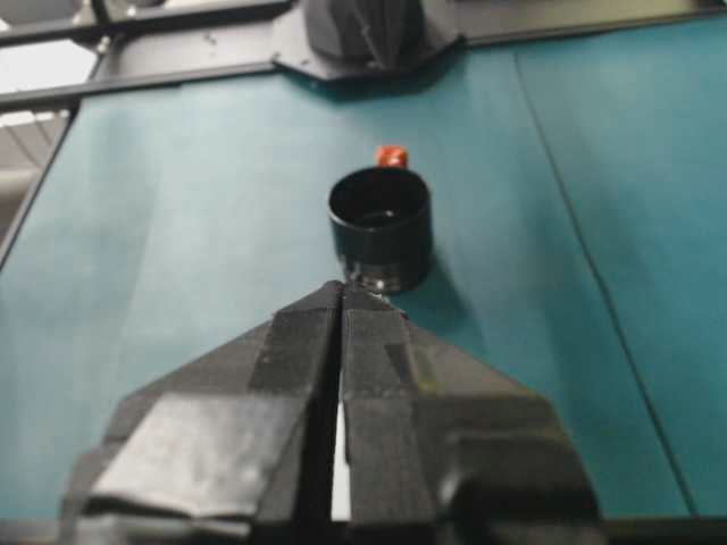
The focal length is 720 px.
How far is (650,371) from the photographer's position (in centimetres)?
43.9

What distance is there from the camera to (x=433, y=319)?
49.2cm

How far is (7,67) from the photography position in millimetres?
906

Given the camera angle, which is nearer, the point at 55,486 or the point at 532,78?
the point at 55,486

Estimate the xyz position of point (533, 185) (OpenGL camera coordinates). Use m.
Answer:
(0.130, 0.101, -0.595)

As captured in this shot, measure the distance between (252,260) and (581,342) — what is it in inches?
10.11

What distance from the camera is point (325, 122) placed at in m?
0.71

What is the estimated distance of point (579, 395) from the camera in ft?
1.41

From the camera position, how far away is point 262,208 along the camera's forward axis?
0.61m

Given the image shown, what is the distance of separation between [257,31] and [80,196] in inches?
14.68

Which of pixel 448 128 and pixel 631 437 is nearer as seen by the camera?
pixel 631 437

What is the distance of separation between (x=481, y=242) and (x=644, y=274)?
0.12 metres

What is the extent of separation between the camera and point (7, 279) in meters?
0.57

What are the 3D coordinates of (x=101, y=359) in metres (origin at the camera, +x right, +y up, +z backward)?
(-0.193, -0.037, -0.496)

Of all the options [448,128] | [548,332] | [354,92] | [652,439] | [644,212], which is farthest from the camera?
[354,92]

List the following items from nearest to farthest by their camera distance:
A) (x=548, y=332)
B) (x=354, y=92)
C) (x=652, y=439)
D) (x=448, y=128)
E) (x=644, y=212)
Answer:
1. (x=652, y=439)
2. (x=548, y=332)
3. (x=644, y=212)
4. (x=448, y=128)
5. (x=354, y=92)

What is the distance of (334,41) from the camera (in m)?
0.76

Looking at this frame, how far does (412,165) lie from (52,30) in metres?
0.63

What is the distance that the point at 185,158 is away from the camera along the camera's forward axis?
68.5cm

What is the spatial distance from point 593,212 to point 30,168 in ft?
1.80

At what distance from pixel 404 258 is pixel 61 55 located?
0.68m

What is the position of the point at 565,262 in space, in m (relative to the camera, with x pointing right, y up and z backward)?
(0.137, 0.032, -0.520)

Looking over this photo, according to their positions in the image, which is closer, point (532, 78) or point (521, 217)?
point (521, 217)
